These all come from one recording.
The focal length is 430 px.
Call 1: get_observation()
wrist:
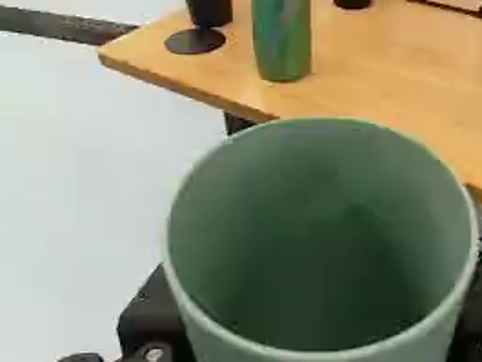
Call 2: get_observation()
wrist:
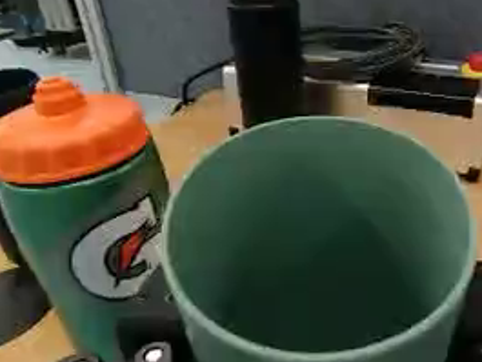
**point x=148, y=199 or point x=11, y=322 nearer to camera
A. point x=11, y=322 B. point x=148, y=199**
B

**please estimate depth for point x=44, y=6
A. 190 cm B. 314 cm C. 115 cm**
B

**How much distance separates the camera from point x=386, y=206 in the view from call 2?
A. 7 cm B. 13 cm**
B

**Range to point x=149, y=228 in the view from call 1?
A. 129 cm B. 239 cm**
A

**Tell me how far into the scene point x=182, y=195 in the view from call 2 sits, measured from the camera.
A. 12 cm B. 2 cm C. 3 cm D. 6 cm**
A

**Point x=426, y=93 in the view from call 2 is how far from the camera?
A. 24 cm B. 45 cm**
B

